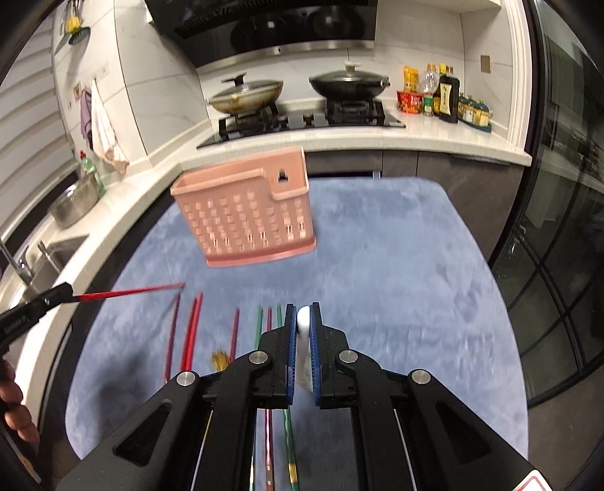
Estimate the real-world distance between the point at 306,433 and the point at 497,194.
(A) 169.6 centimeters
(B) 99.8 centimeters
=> (B) 99.8 centimeters
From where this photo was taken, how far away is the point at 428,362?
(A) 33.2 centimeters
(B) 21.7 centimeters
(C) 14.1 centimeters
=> (B) 21.7 centimeters
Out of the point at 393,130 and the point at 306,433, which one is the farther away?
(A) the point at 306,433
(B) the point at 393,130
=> (B) the point at 393,130
